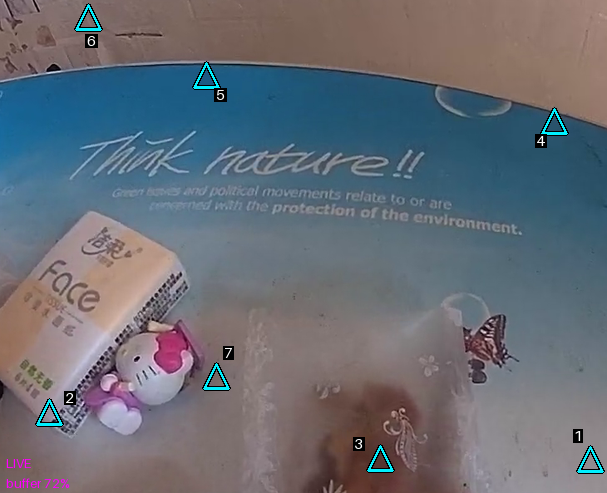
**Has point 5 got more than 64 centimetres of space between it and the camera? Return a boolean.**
false

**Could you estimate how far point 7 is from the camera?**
approx. 15.1 centimetres

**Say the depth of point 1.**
approx. 12.0 centimetres

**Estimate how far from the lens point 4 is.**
approx. 21.1 centimetres

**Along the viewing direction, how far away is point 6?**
approx. 74.1 centimetres

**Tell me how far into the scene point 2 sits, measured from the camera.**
approx. 13.2 centimetres

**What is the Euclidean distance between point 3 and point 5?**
approx. 21.3 centimetres

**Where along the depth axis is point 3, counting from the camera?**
approx. 12.9 centimetres

